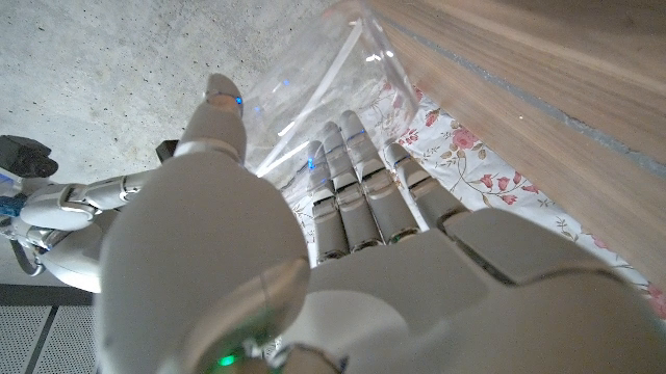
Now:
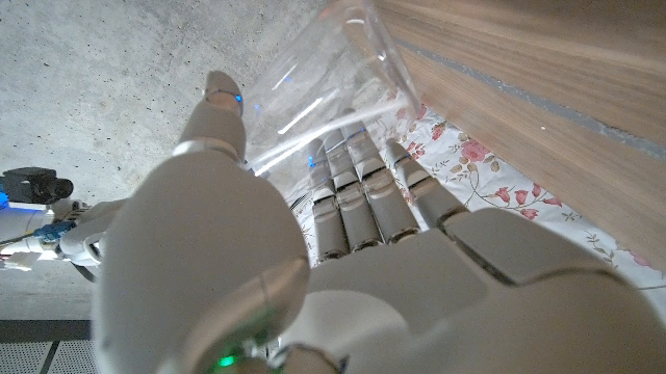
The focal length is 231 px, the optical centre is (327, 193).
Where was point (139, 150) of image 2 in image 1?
[137, 122]
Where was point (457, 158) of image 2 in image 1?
[447, 145]
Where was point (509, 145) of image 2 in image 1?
[494, 134]
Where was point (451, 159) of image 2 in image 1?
[442, 145]
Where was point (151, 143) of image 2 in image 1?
[148, 116]
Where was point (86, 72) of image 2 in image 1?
[82, 38]
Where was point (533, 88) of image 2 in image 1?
[512, 79]
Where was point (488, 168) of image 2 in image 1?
[476, 156]
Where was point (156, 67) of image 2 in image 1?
[154, 37]
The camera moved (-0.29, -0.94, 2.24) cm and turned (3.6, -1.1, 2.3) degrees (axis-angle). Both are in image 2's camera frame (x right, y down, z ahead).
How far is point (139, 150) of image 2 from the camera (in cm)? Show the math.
Same point in image 1: (137, 122)
Lens distortion: small
Corrected for the turn = (137, 122) rotated by (-3.6, 1.1, -2.3) degrees = (145, 146)
Disparity in x = 145 - 139 = 6 px, too small to triangulate
Depth by eye ≈ 66.0 cm
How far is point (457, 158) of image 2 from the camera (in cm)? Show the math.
Same point in image 1: (447, 145)
Lens distortion: small
Corrected for the turn = (447, 145) rotated by (-3.6, 1.1, -2.3) degrees = (450, 155)
Disparity in x = 450 - 457 = -7 px, too small to triangulate
Depth by eye ≈ 53.8 cm
